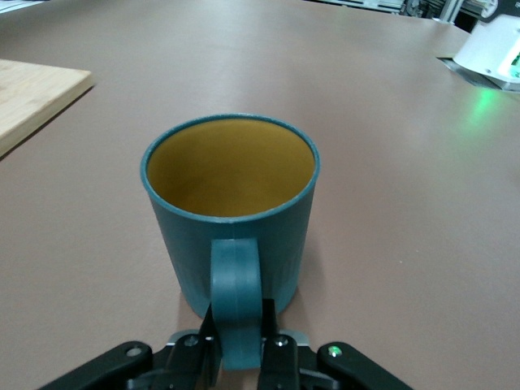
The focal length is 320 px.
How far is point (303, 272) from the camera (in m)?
0.220
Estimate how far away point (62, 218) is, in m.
0.234
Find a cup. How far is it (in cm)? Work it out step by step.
Location: (228, 179)
Endpoints: (212, 116), (281, 310)
Size in the image = sqrt((281 - 212)^2 + (310 - 116)^2) = 206 px
Actual size: about 11.3 cm
Distance from the camera = focal length * actual size / size in the image = 320 * 11.3 / 206 = 17.6 cm
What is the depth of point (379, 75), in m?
0.593
